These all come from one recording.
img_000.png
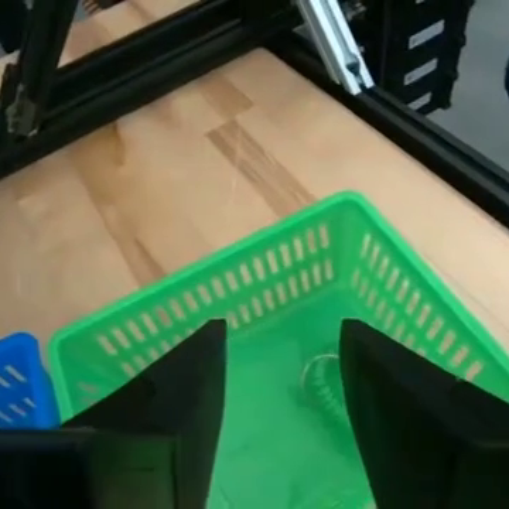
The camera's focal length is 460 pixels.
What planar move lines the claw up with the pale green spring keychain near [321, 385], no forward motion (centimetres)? right 2.5 / down 7.3
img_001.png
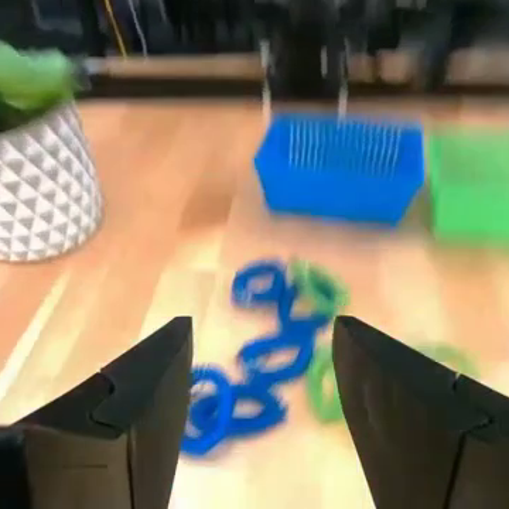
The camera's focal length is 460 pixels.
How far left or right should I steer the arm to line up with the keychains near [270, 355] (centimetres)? right 2.2
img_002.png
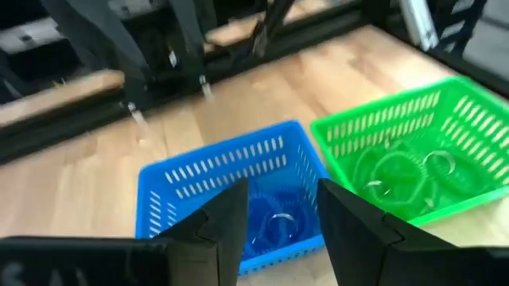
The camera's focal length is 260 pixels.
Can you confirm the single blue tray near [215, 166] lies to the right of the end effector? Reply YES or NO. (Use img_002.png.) NO.
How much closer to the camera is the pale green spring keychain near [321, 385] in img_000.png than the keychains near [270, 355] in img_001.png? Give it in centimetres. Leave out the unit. 11.6
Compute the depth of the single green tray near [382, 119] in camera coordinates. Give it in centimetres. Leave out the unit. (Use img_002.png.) 24.7
